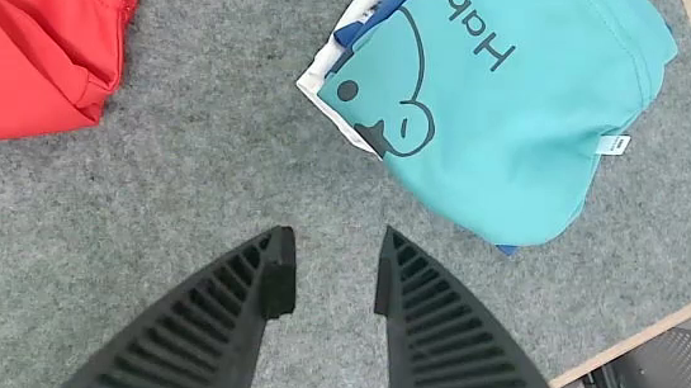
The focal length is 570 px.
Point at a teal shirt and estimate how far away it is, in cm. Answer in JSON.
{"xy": [526, 113], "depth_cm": 30.0}
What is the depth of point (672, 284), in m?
0.389
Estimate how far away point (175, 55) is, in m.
0.299
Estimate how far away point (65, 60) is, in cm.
25.3
